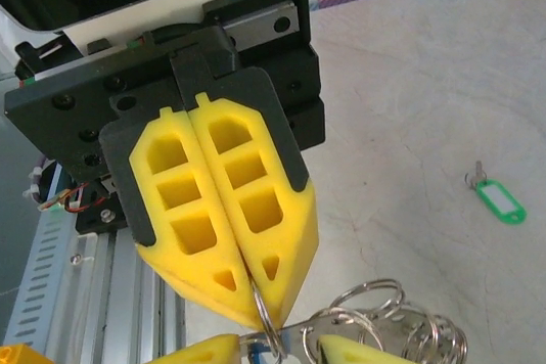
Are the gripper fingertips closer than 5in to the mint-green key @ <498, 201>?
no
